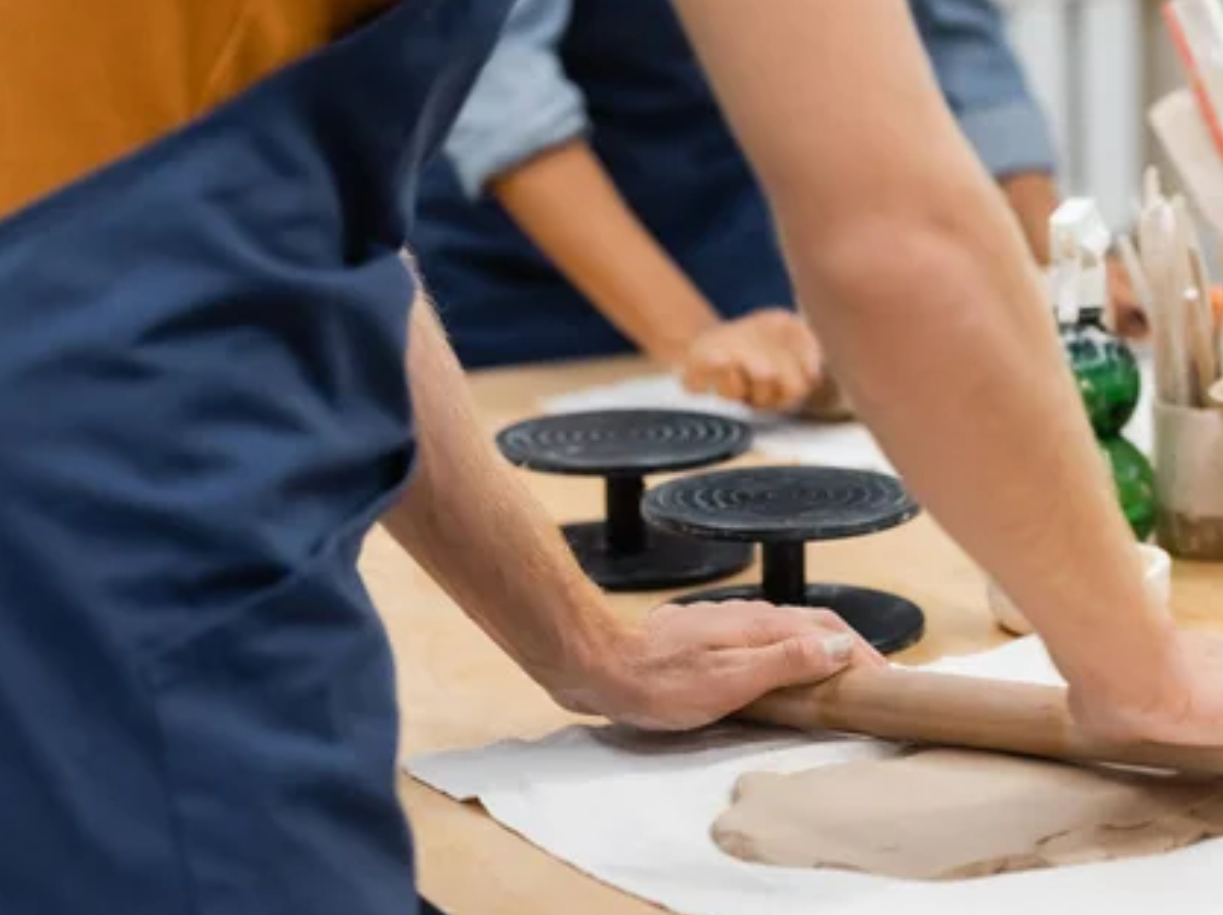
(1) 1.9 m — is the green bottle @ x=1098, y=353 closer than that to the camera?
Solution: no
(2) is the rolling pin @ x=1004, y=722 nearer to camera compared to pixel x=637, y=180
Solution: yes
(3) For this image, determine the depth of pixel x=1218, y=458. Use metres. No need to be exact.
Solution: 2.6
